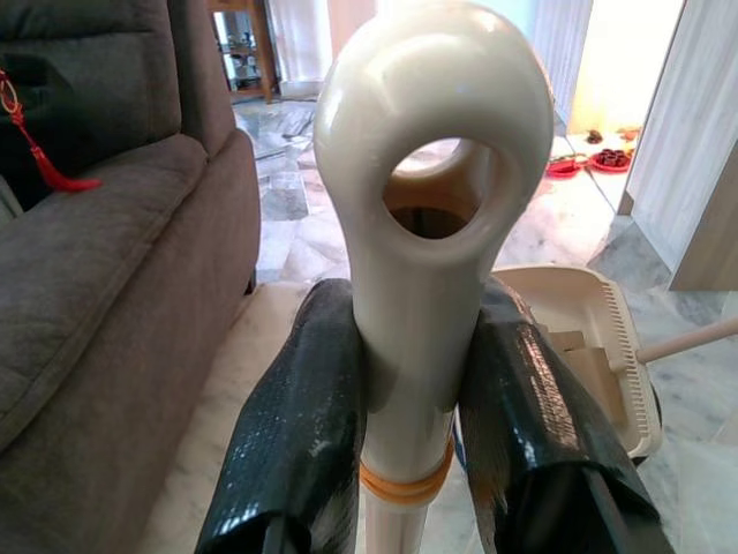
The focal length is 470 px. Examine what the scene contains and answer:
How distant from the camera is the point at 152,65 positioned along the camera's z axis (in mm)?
836

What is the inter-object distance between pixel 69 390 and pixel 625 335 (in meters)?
0.688

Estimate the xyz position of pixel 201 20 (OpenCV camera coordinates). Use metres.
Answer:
(-0.345, -0.510, 0.928)

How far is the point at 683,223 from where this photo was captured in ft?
3.839

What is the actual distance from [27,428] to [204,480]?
1.624 ft

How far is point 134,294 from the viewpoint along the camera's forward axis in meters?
0.662

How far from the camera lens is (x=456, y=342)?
2.92 inches

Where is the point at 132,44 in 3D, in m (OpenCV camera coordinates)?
(-0.429, -0.408, 0.822)

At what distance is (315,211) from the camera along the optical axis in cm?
164.3

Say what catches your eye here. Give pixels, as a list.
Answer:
- broom handle (418, 244)

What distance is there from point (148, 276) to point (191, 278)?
135 mm

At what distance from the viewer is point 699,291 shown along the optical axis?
1.219 m

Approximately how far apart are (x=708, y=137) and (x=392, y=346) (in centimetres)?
130.3

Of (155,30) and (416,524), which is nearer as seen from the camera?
(416,524)

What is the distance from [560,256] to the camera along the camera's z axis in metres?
1.366

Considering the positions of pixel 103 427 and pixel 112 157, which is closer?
pixel 103 427

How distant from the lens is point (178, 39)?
88.1cm

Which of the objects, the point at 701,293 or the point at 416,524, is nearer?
the point at 416,524
